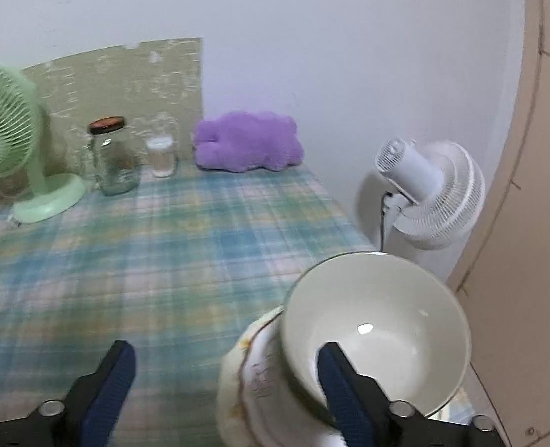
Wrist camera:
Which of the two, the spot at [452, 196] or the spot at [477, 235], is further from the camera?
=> The spot at [477, 235].
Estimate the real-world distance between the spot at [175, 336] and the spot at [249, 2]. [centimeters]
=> 62 centimetres.
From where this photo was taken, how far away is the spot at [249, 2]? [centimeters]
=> 51 centimetres.
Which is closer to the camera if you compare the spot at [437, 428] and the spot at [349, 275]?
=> The spot at [437, 428].
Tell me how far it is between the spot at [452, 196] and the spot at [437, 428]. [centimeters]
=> 67 centimetres.
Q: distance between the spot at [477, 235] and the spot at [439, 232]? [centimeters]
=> 63 centimetres.
